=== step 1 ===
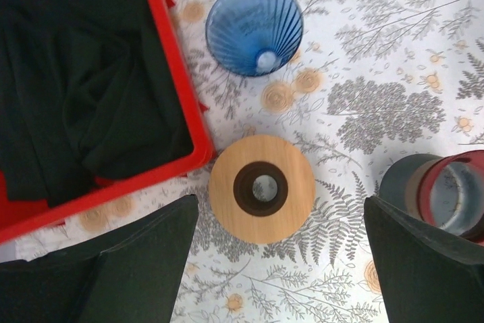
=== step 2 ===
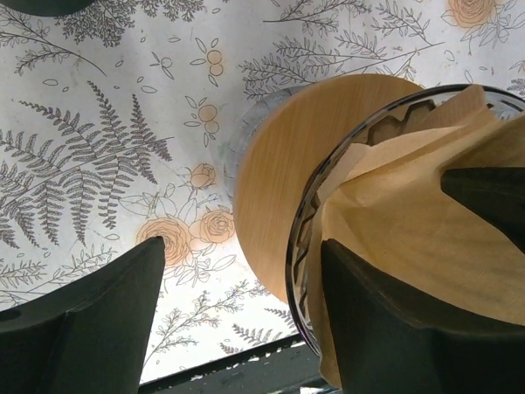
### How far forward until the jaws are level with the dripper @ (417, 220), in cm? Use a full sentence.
Along the tool axis, the dripper @ (417, 220) sits beyond the tool tip by 1.0 cm.

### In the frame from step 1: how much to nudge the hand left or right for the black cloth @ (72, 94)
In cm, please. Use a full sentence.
The arm's lateral step to align the jaws with the black cloth @ (72, 94) is 21.4 cm to the left.

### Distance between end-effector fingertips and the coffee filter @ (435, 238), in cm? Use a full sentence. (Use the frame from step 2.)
From the end effector fingertips to the coffee filter @ (435, 238) it is 7.9 cm.

